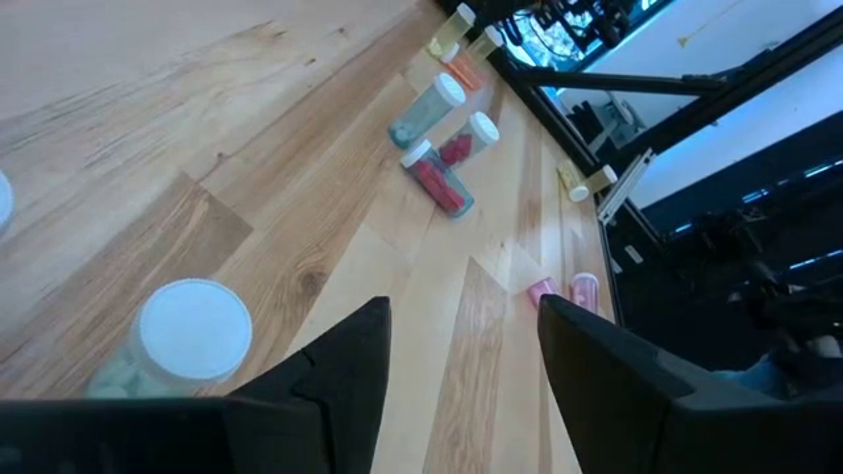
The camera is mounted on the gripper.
Operator: What forward distance along the gripper's axis separates the fingertips from the white cap @ [445, 84]? No need to be exact.
Robot: About 0.23 m.
Operator: fingertips to the small pink bottle @ [584, 282] under 0.3 m?
Robot: Nope.
Operator: In the tool frame, what's the up-or-down component of the offset to the white cap @ [445, 84] from the tool axis? No need to be exact.
Robot: Go 0.06 m up.
